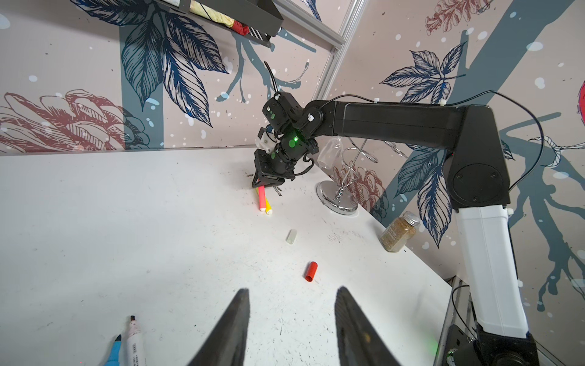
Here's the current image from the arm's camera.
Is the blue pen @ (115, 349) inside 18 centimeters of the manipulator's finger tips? No
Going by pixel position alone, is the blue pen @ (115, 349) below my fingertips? Yes
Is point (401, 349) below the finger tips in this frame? Yes
